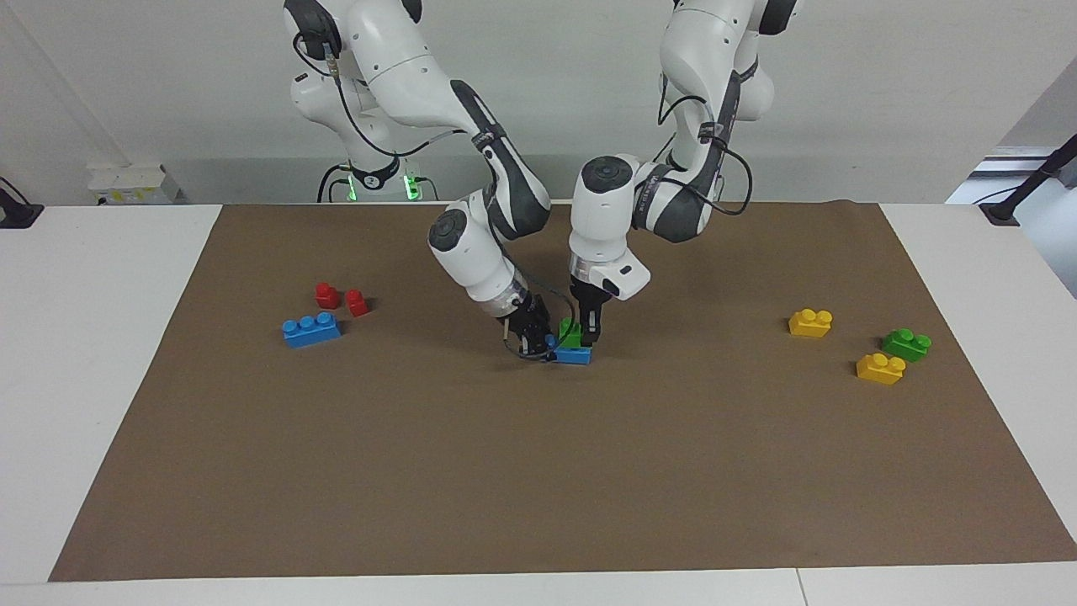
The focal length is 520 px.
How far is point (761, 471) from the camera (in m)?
0.875
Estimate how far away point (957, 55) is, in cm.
166.5
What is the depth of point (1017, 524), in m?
0.840
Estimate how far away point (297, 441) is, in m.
0.894
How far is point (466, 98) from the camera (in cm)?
76.4
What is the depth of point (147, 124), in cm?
172.9
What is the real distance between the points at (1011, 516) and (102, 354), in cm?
163.0
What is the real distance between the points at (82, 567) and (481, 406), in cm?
63.9
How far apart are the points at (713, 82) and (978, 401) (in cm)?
79.5
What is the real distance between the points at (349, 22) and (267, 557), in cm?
81.0
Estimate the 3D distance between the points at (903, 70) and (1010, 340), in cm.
107.8
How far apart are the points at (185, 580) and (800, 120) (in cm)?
209.7
